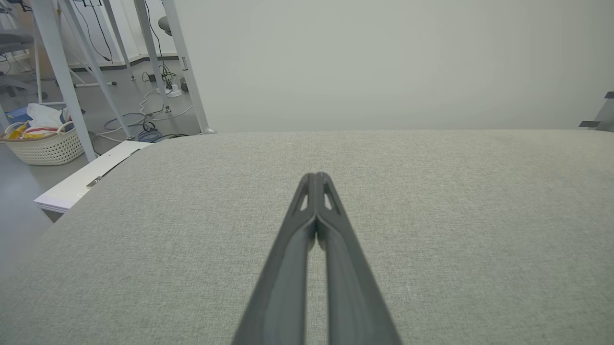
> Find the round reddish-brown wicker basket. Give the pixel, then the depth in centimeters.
I don't see any round reddish-brown wicker basket in this image.
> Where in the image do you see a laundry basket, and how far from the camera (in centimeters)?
(45, 144), 97.0 cm
